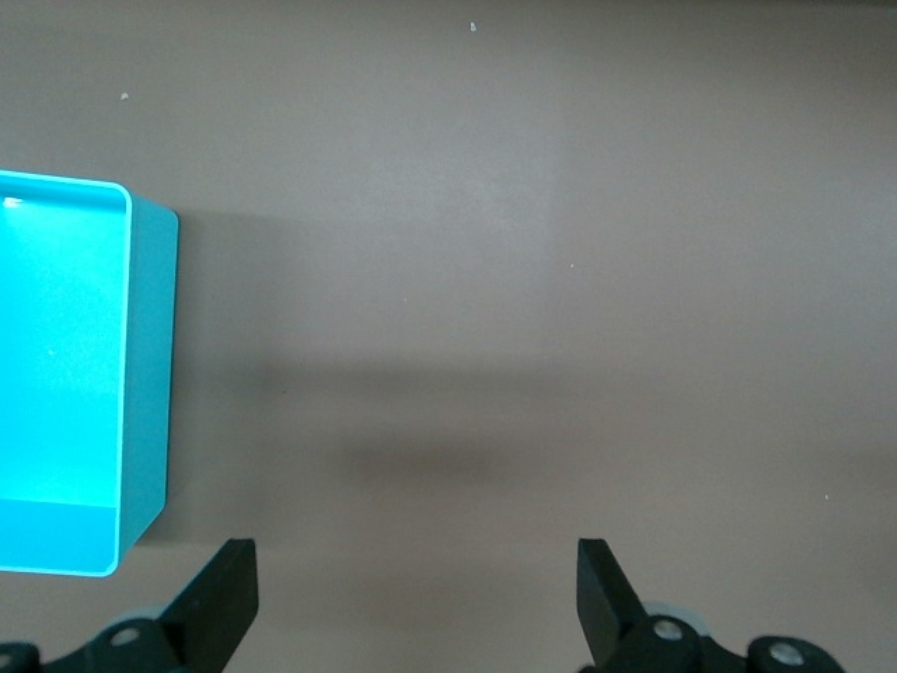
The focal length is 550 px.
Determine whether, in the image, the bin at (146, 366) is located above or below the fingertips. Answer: The bin at (146, 366) appears above the fingertips in the image.
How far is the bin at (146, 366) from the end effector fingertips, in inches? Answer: The gap is 15.4 inches.
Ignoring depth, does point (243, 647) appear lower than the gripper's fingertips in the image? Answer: Yes.
